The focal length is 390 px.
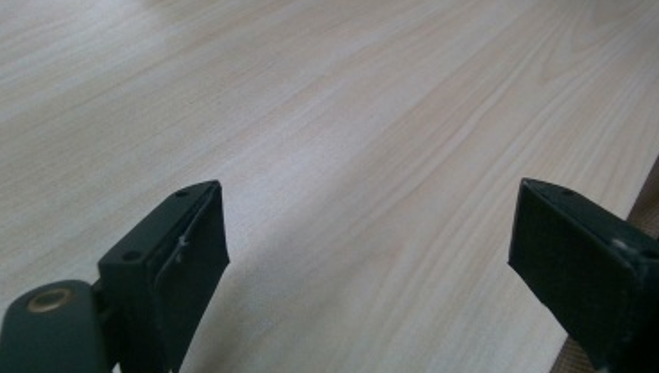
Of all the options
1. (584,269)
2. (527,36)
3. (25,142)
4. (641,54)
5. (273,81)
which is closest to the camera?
(584,269)

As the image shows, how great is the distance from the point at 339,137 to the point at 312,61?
4.2cm

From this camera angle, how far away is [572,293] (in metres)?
0.079

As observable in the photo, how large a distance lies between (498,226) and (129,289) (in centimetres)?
14.7

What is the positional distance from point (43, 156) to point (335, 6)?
148mm

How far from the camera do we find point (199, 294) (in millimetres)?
83

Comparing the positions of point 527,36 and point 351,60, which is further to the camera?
point 527,36

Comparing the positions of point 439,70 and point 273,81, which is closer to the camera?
point 273,81

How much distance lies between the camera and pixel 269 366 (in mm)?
124

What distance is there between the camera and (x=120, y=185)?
13.7 cm

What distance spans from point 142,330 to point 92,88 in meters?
0.119

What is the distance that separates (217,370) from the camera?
0.120 metres

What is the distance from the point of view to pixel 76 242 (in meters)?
0.126

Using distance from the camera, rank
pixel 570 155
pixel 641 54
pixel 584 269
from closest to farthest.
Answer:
pixel 584 269 → pixel 570 155 → pixel 641 54

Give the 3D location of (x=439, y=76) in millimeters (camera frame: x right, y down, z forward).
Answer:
(56, -56, 196)

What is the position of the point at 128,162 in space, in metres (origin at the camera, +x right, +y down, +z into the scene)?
(-0.073, -0.009, 0.140)

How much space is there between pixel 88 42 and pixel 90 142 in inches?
1.88

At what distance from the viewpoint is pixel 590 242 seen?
0.073 m

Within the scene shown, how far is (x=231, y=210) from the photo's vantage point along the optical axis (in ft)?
0.466

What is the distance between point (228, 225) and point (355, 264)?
48 millimetres

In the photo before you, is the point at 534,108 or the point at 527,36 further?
the point at 527,36

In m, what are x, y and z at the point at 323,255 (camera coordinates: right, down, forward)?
(-0.002, 0.025, 0.143)

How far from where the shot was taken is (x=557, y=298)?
0.083m
